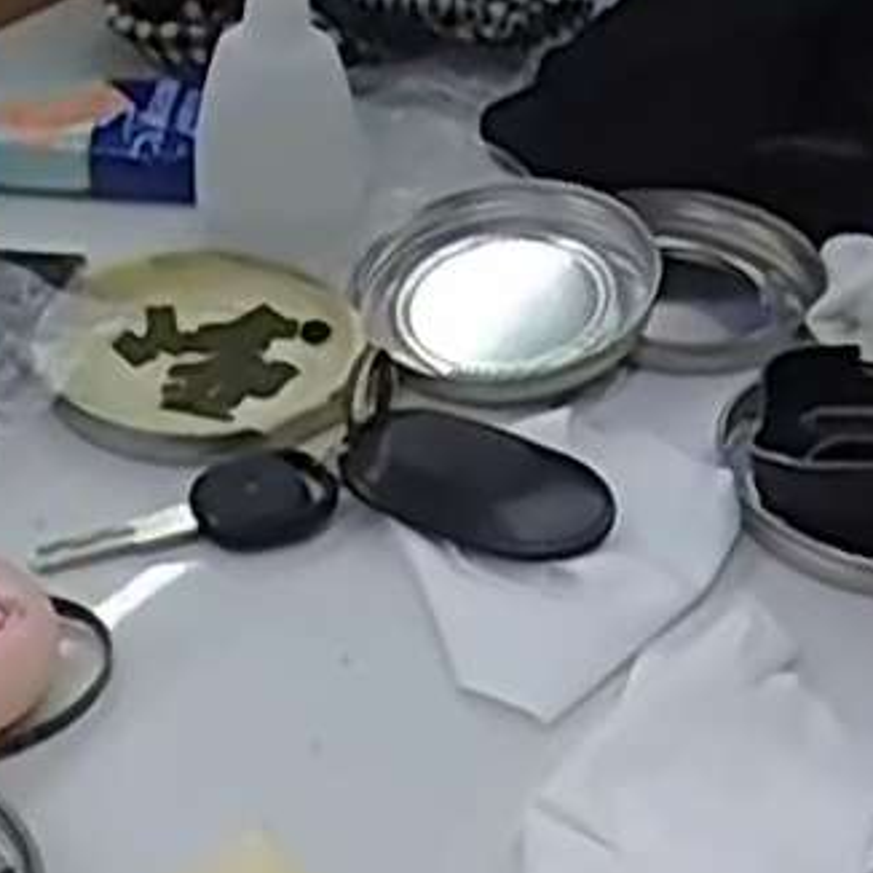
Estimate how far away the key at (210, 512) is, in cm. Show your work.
Edges: (35, 549), (338, 498)
Actual size ≈ 6.9 cm
Apparent size = √((338 - 35)² + (549 - 498)²) = 307 px
Focal length ≈ 1820 px
Depth = focal length · actual size / apparent size = 1820 · 6.9 / 307 = 40.9 cm
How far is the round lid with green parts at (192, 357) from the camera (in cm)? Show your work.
Edges: (71, 357), (361, 355)
Actual size ≈ 7.3 cm
Apparent size = √((361 - 71)² + (357 - 355)²) = 290 px
Depth = focal length · actual size / apparent size = 1820 · 7.3 / 290 = 45.8 cm
